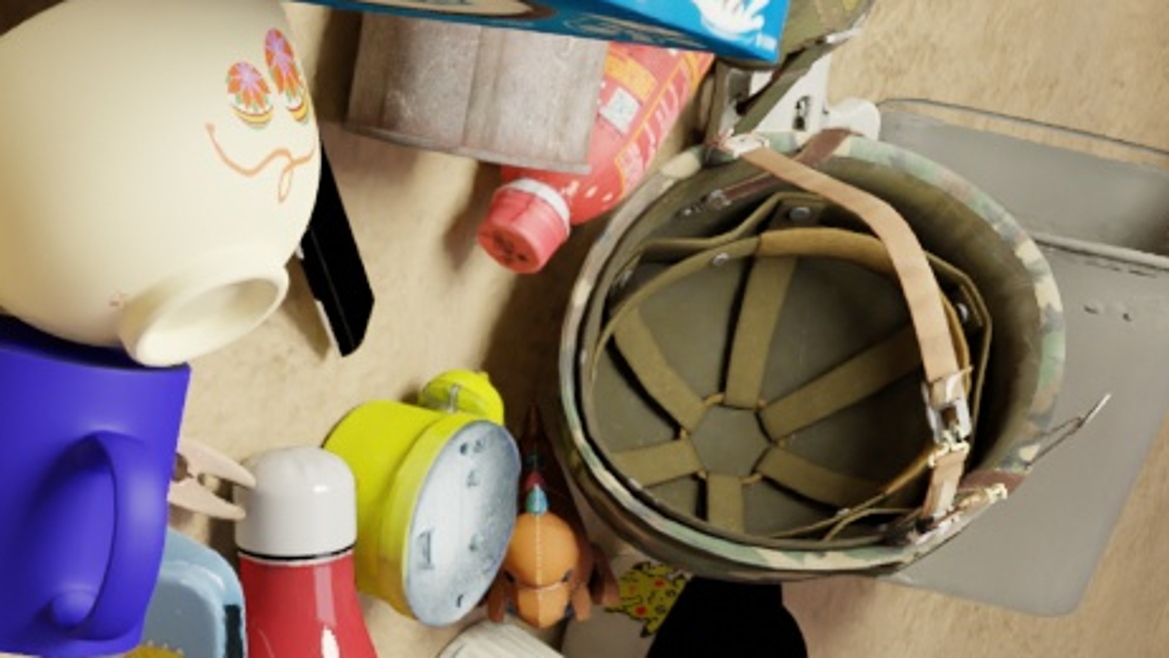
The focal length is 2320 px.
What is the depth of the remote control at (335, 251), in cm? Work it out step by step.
Edges: (325, 148), (345, 355)
Real size across the view ≈ 7.3 cm
Size in the image = √((345 − 325)² + (355 − 148)²) = 208 px
Depth = focal length × real size ÷ size in the image = 2320 × 7.3 ÷ 208 = 81.4 cm
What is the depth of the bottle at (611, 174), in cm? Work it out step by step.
Edges: (687, 50), (499, 265)
Real size across the view ≈ 11.5 cm
Size in the image = √((687 − 499)² + (265 − 50)²) = 286 px
Depth = focal length × real size ÷ size in the image = 2320 × 11.5 ÷ 286 = 93.3 cm
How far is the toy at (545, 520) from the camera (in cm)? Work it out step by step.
Edges: (534, 412), (489, 620)
Real size across the view ≈ 9.0 cm
Size in the image = √((534 − 489)² + (620 − 412)²) = 213 px
Depth = focal length × real size ÷ size in the image = 2320 × 9.0 ÷ 213 = 98.0 cm
